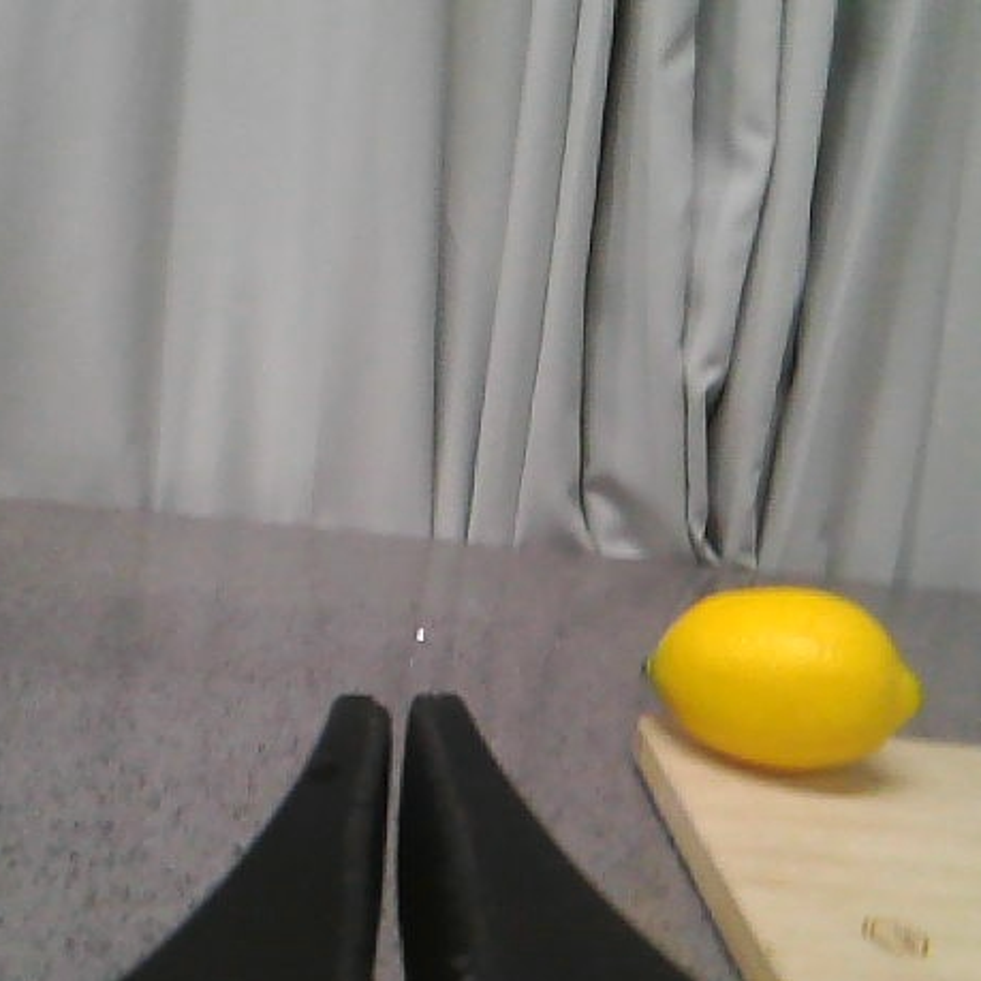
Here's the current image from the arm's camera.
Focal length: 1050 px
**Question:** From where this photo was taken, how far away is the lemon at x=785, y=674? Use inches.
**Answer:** approx. 14in

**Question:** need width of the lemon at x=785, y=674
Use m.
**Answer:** approx. 0.08m

